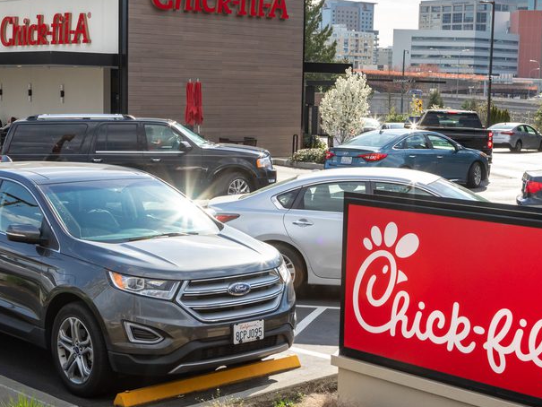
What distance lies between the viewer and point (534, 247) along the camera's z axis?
18.4 ft

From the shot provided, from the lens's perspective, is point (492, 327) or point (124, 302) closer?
point (492, 327)

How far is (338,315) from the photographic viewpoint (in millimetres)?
10600

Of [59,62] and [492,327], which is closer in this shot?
[492,327]

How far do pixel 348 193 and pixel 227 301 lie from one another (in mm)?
1391

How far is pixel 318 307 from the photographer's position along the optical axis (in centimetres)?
1080

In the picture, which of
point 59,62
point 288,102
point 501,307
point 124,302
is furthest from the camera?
point 288,102

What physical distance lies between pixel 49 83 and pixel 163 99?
4851mm

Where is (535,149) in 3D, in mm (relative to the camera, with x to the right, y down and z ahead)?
(12565, -2572, 46380)

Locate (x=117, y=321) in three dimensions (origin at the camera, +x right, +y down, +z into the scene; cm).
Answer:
(-111, 85, 699)

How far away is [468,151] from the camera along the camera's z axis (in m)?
24.5

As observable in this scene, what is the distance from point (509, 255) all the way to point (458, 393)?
0.92m

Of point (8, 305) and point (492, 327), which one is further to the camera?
point (8, 305)

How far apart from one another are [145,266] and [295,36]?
2846 cm

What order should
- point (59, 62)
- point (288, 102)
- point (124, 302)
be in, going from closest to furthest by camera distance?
point (124, 302) < point (59, 62) < point (288, 102)

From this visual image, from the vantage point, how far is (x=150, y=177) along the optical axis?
8.95 m

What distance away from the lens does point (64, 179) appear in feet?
27.5

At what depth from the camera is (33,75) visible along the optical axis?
112 feet

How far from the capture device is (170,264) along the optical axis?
23.8 feet

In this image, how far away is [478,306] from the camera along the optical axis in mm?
5878

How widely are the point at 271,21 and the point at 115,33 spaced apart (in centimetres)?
624

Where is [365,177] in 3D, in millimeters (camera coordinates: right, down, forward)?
(1086, -301, 11129)

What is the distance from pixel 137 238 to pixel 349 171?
4128 mm
